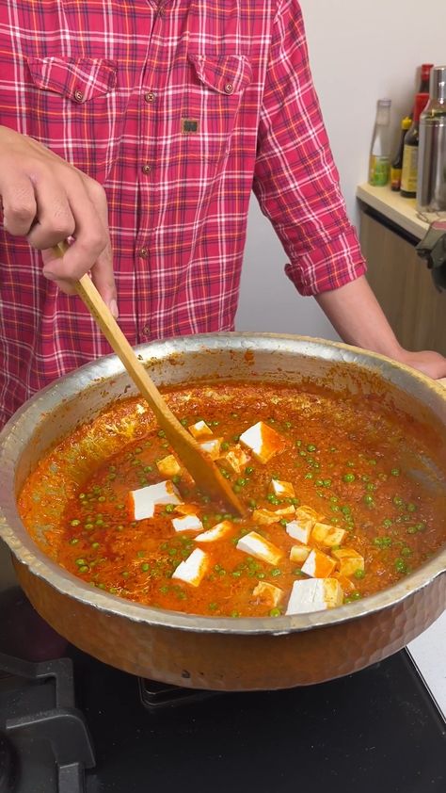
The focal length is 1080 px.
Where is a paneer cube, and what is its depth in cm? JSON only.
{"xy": [314, 595], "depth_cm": 99.2}
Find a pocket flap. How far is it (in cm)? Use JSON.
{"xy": [73, 76], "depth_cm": 131.9}
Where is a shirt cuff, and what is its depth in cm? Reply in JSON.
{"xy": [327, 266], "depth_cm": 148.3}
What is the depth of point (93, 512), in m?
1.136
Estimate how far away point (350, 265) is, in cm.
148.2
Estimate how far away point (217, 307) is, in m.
1.564
